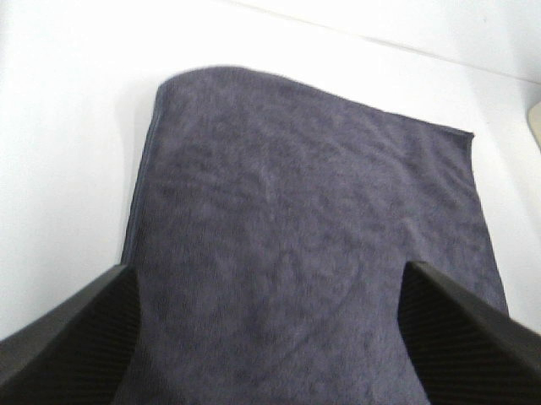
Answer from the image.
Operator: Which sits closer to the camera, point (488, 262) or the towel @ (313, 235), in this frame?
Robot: the towel @ (313, 235)
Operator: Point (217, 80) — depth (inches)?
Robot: 13.1 in
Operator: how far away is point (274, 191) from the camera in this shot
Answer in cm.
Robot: 32.6 cm
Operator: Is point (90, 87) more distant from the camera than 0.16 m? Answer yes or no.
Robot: yes
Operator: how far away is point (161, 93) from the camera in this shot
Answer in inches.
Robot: 12.1 in
